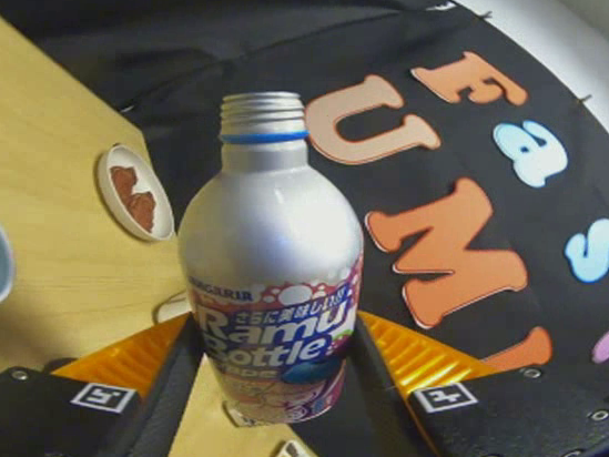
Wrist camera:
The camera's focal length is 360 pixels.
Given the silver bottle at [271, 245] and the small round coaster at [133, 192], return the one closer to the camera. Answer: silver bottle
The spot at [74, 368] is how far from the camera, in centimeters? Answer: 9.1
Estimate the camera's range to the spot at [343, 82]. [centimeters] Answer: 82.2
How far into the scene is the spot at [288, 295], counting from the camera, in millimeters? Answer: 107
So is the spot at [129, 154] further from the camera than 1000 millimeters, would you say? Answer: no
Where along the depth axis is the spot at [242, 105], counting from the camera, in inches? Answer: 4.0
